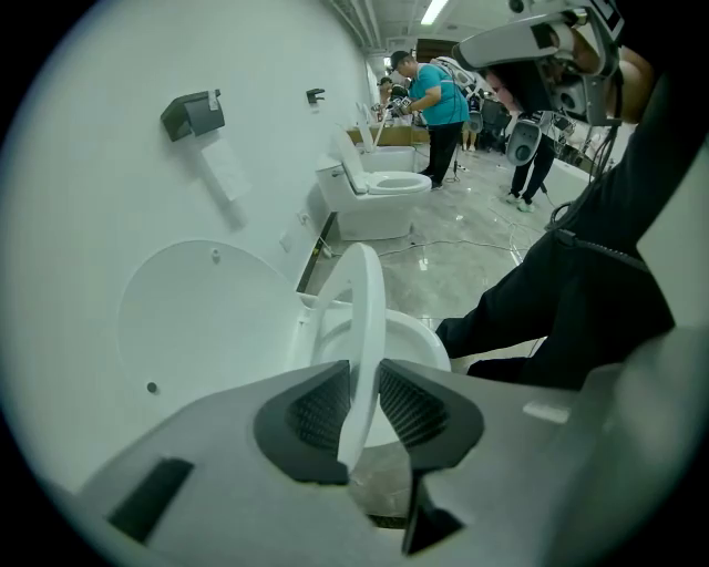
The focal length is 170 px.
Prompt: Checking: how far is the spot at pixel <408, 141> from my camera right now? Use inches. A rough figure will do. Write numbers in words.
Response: sixty inches

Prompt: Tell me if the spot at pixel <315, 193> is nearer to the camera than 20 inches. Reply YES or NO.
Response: NO

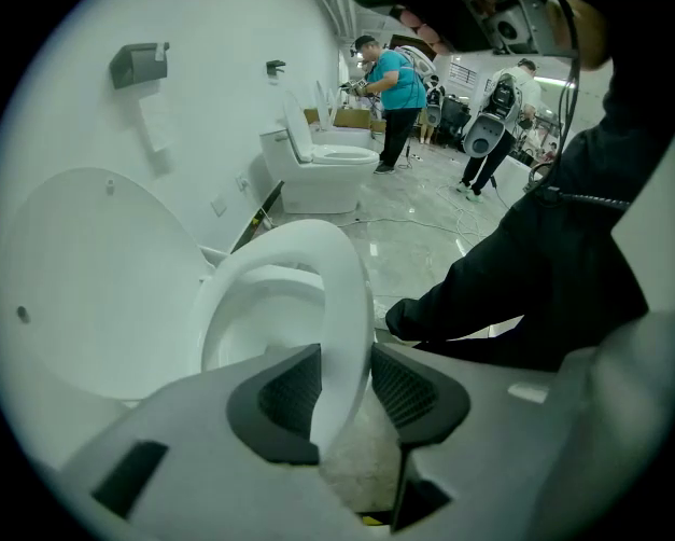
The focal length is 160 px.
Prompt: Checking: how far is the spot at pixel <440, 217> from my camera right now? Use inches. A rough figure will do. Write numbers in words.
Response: forty-six inches

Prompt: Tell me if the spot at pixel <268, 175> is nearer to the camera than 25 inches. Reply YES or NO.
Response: NO

